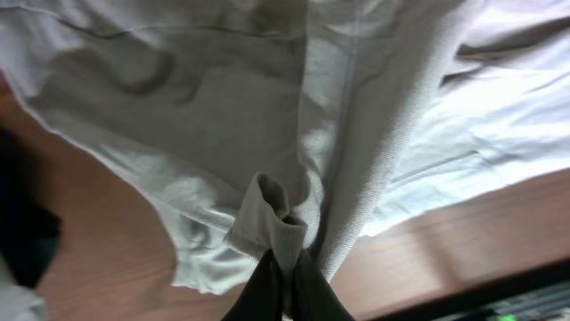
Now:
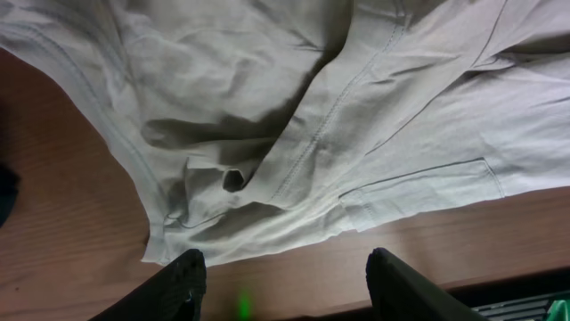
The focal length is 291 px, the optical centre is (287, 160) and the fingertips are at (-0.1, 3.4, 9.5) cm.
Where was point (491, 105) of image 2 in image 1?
[472, 103]
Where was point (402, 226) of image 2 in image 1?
[413, 225]
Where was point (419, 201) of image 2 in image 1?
[423, 199]
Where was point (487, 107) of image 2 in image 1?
[469, 105]
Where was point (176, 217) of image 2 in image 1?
[199, 240]
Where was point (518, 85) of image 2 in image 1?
[492, 81]
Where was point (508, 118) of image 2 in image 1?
[491, 111]
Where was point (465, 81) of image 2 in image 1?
[442, 85]
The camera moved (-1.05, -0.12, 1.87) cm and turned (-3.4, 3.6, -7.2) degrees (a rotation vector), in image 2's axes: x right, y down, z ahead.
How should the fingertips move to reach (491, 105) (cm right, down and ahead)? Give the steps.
Same point in image 1: (472, 103)
Lens distortion: small
With the camera's turn undone = (472, 103) rotated by (3.4, -3.6, 7.2) degrees = (456, 109)
Shift in x = 456 - 491 = -35 px
Pixels from centre = 456 - 287 = 169 px
Depth = (focal length * move right - pixels from centre * move ahead) / shift = (291 * (-1.05) - 169 * 1.87) / (-35) = (-305.55 - 316.03) / (-35) = -621.58 / (-35) = 17.8 cm
Right of the camera ~ 12.7 cm
Down from the camera ~ -3.4 cm
From the fingertips = (right, down, depth) - fingertips = (12.7, -3.4, 17.8) - (-0.1, 3.4, 9.5) = (12.8, -6.8, 8.3) cm
Between the fingers? no
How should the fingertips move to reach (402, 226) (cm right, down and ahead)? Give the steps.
Same point in image 1: (413, 225)
Lens distortion: small
With the camera's turn undone = (413, 225) rotated by (3.4, -3.6, 7.2) degrees = (383, 219)
Shift in x = 383 - 402 = -19 px
Pixels from centre = 383 - 287 = 96 px
Depth = (focal length * move right - pixels from centre * move ahead) / shift = (291 * (-1.05) - 96 * 1.87) / (-19) = (-305.55 - 179.52) / (-19) = -485.07 / (-19) = 25.5 cm
Right of the camera = (x - centre x) * depth / focal length = (402 - 287) * 25.5 / 291 = 10.1 cm
Down from the camera = (y - centre y) * depth / focal length = (226 - 160) * 25.5 / 291 = 5.8 cm
From the fingertips = (right, down, depth) - fingertips = (10.1, 5.8, 25.5) - (-0.1, 3.4, 9.5) = (10.2, 2.4, 16.0) cm
Between the fingers? no
